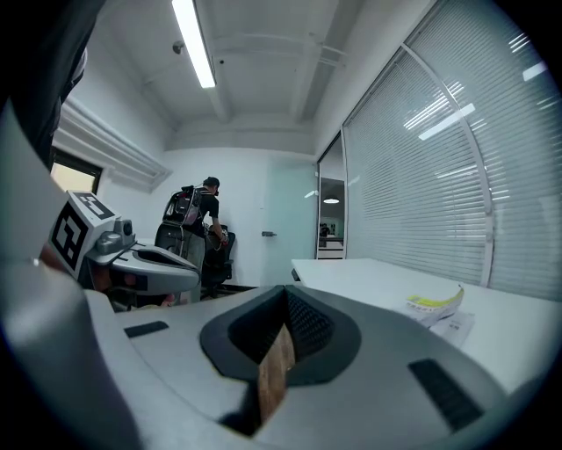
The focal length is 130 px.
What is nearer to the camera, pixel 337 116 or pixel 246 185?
pixel 337 116

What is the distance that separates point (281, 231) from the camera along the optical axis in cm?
202.8

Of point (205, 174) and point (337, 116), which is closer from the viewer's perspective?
point (337, 116)

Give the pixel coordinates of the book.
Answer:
(436, 303)

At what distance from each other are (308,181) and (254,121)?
157.4 centimetres

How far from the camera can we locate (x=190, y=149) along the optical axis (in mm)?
1973

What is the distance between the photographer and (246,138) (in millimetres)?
2102

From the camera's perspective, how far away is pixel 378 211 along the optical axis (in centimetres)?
83.4

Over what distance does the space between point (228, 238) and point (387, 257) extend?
6.116 ft

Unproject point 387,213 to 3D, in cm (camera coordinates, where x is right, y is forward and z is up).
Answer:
(67.1, 74.1, 5.4)

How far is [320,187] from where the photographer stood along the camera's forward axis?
84.29 inches

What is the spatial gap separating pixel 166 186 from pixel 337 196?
332.5cm

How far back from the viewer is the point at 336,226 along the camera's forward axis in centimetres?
256.8

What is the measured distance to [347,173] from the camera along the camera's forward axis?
124.4 centimetres

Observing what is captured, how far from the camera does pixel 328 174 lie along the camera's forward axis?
7.453 ft

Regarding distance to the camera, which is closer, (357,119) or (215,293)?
(357,119)

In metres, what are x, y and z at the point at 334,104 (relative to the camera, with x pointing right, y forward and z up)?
(0.664, 1.387, 1.585)

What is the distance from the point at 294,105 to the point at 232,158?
1.448 metres
